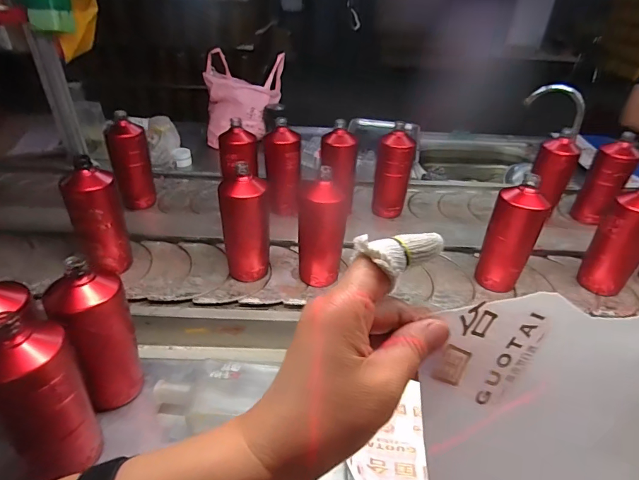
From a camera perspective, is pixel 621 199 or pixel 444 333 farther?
pixel 621 199

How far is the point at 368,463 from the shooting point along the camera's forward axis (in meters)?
0.467

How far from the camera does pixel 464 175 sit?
4.466 feet

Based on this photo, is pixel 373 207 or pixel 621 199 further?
pixel 373 207

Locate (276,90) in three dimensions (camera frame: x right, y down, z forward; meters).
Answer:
(-0.142, -0.494, 1.310)

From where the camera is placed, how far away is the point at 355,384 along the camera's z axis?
19.0cm

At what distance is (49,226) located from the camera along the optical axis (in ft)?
3.351

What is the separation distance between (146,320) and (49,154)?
2.892ft

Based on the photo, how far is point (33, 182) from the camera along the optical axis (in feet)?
3.200

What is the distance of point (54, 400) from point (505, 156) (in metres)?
1.392

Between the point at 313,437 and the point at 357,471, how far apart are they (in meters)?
0.322

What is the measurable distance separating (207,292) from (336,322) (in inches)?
20.96

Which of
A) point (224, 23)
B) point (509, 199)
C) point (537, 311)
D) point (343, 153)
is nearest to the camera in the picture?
point (537, 311)

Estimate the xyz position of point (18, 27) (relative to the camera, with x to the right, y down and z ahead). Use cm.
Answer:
(-75.1, -53.0, 98.6)

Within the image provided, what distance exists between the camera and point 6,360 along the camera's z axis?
1.169 feet

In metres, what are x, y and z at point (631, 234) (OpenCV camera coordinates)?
(0.519, -0.009, 0.657)

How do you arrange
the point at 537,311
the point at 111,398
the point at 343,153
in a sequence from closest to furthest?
the point at 537,311
the point at 111,398
the point at 343,153

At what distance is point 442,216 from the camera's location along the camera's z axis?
3.099ft

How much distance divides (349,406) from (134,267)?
2.158ft

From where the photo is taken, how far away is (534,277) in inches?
29.83

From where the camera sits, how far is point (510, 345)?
22.6 cm

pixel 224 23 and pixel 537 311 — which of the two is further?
pixel 224 23

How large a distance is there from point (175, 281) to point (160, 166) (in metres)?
0.567
